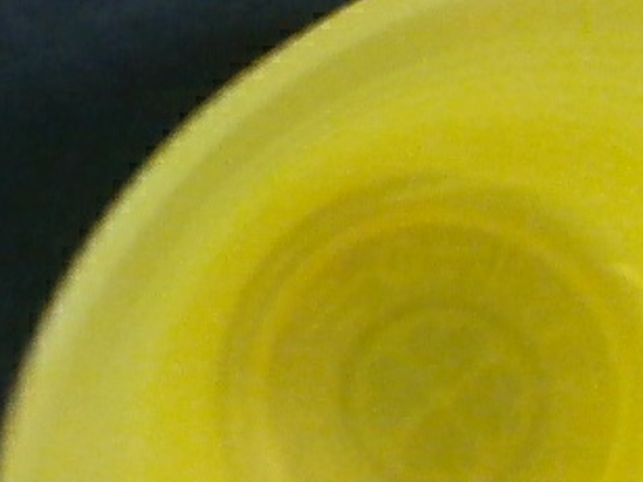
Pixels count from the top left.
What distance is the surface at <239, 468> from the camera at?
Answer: 148 mm or so.
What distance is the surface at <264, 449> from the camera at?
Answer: 150 mm or so.
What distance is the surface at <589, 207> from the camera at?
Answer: 150 mm or so.
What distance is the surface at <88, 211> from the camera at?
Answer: 152 mm or so.
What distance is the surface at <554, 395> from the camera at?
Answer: 155 mm or so.
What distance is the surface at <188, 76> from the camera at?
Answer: 152 mm or so.
